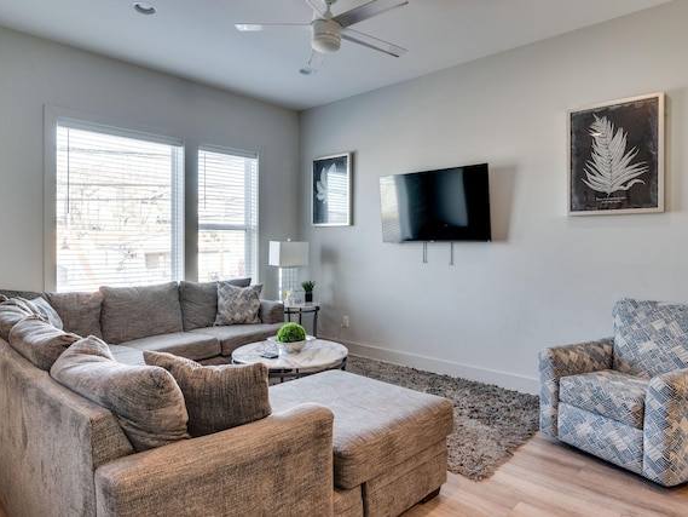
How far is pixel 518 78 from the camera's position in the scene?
3817 millimetres

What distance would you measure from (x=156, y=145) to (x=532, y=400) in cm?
407

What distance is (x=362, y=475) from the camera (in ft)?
5.93

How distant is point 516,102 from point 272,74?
228 cm

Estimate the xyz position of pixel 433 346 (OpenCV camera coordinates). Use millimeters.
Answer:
(872, 860, 4393)

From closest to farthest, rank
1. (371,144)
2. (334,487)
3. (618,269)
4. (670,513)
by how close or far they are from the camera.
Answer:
(334,487), (670,513), (618,269), (371,144)

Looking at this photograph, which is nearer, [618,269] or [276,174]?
[618,269]

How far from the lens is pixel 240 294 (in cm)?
439

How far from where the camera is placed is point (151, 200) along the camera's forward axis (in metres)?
4.34

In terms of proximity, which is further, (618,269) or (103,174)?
(103,174)

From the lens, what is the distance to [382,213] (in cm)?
470

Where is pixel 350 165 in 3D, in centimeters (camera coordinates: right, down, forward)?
(7, -104, 505)

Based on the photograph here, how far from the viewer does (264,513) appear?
1467mm

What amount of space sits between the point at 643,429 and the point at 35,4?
4.60m

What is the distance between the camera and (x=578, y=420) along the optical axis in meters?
2.65

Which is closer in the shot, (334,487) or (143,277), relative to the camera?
(334,487)

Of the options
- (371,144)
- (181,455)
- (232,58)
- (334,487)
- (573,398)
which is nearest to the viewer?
(181,455)

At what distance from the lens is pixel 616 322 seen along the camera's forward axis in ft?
10.2

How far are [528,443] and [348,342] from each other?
8.38ft

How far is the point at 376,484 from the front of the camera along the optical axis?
6.22 ft

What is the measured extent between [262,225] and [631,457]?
407 cm

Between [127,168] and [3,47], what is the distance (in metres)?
1.23

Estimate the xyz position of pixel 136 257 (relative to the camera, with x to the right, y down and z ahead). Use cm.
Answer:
(-196, -1, 423)
